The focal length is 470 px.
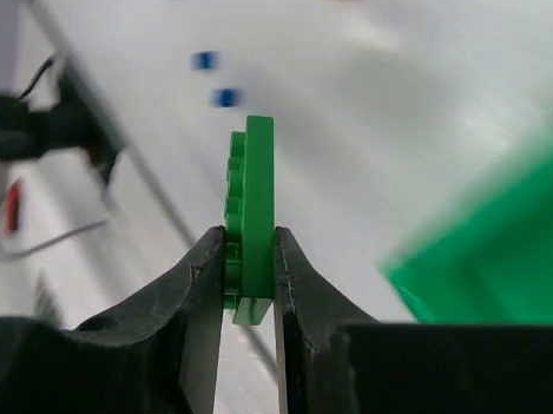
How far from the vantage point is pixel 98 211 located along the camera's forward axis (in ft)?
2.246

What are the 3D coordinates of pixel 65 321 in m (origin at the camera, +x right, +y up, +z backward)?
(-0.419, -0.226, -0.917)

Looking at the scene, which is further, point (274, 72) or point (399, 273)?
point (274, 72)

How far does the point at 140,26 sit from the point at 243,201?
1.399 feet

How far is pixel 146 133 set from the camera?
1.740ft

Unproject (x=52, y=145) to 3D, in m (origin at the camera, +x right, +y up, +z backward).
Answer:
(-0.298, 0.081, -0.602)

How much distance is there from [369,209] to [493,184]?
0.087 metres

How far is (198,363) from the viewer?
0.289 feet

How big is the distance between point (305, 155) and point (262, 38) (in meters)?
0.102

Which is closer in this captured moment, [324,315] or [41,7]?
[324,315]

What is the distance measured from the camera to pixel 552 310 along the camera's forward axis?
0.251 m

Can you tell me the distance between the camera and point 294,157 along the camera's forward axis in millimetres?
367

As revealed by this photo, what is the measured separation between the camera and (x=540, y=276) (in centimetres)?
25.1

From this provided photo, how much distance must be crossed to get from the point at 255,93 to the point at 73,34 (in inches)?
15.48

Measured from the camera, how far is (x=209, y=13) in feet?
1.335

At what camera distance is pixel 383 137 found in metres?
0.304

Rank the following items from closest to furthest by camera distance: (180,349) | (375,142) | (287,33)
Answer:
(180,349)
(375,142)
(287,33)

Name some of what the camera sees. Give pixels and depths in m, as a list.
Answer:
- flat green brick (257, 209): 0.143 m
